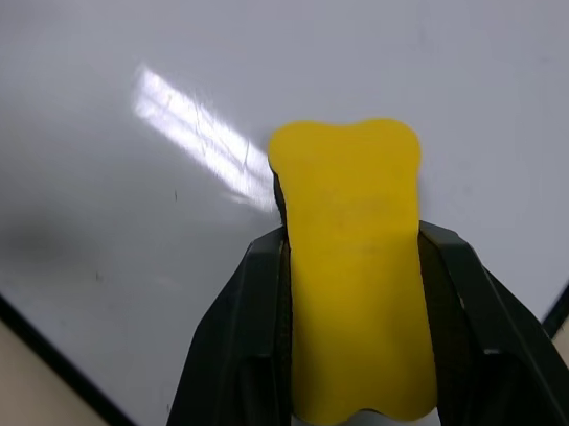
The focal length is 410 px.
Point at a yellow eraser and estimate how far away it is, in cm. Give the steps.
Location: (347, 176)
Endpoints: (342, 127), (362, 408)
Size in the image = √((362 − 342)² + (408 − 127)²) = 282 px
Physical size ≈ 6.2 cm
Depth = focal length × physical size / size in the image = 410 × 6.2 / 282 = 9.0 cm
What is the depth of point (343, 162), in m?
0.10
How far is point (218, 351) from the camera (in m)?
0.06
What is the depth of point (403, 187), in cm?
9.6
